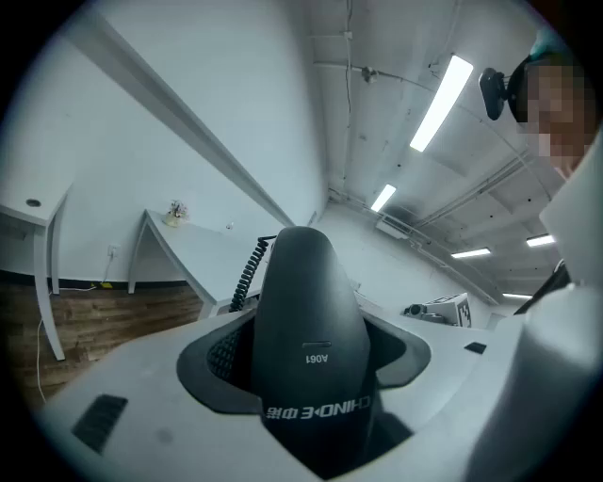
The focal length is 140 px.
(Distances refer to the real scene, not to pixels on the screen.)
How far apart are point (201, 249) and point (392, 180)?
3.522 m

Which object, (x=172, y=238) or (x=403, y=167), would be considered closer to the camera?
(x=172, y=238)

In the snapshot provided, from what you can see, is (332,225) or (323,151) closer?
(323,151)

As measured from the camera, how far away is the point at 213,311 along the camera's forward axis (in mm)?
487

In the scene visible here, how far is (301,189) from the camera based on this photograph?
99.04 inches

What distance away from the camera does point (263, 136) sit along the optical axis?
3.871 ft

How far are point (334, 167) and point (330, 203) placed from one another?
188.9cm

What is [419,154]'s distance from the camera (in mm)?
1782

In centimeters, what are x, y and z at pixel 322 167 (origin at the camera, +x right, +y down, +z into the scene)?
(43.0, -160.8, 287.3)

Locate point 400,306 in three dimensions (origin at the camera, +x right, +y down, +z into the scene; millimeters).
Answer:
(3087, 2065, 3752)

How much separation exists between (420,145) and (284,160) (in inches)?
67.45

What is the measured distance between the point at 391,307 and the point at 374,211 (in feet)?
9.906

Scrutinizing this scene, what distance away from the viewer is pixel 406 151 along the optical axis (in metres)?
1.878

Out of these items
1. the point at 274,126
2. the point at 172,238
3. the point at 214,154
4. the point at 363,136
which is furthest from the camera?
the point at 363,136

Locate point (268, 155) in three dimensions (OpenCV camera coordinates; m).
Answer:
(-0.369, -0.933, 1.400)

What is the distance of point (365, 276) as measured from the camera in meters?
4.154

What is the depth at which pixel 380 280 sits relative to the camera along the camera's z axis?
13.288ft

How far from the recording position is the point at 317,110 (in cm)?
161.8

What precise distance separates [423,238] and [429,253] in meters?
0.490

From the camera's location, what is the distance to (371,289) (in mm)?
4034

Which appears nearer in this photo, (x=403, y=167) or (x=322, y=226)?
(x=403, y=167)

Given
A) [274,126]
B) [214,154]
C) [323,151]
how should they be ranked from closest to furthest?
[214,154] → [274,126] → [323,151]

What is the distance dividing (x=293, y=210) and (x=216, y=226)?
152.8 cm
